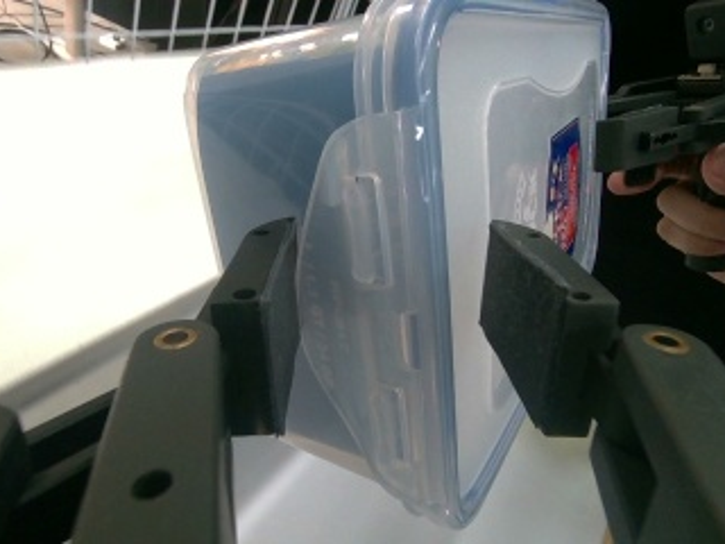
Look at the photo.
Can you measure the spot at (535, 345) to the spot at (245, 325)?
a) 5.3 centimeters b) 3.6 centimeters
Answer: a) 5.3 centimeters
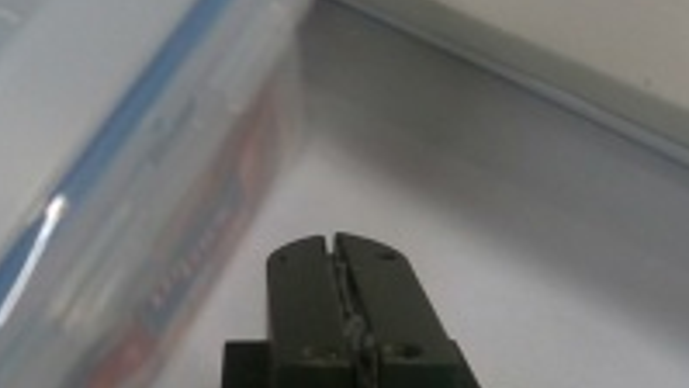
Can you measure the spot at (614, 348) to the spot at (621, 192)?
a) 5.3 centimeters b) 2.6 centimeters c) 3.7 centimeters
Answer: c) 3.7 centimeters
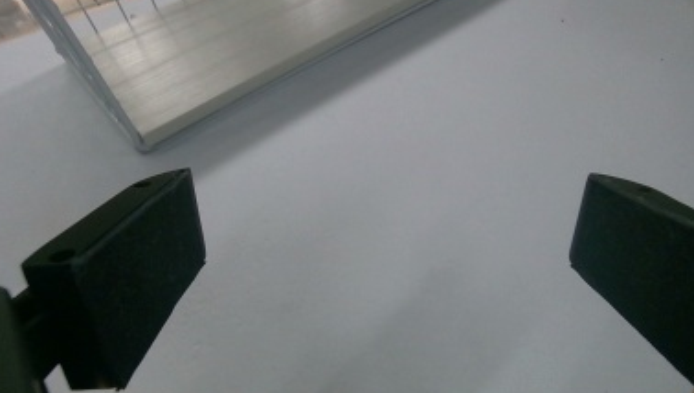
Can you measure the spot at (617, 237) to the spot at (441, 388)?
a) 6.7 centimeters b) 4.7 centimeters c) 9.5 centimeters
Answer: c) 9.5 centimeters
